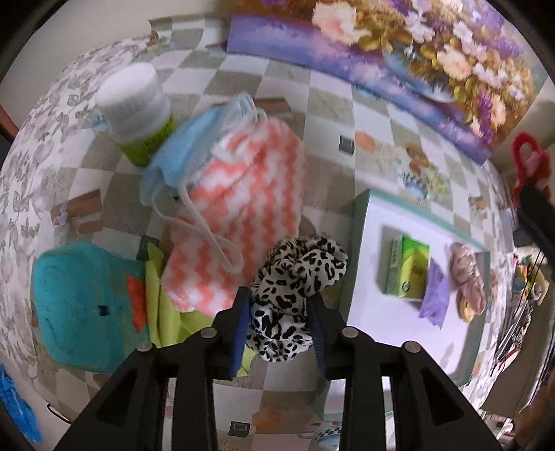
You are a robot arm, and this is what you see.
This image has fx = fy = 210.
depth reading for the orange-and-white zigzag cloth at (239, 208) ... 13.9 centimeters
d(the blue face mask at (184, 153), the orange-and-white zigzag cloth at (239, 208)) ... 5.3 centimeters
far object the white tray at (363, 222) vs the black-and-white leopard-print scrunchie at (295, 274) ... The white tray
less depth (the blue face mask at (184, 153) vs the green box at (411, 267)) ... The blue face mask
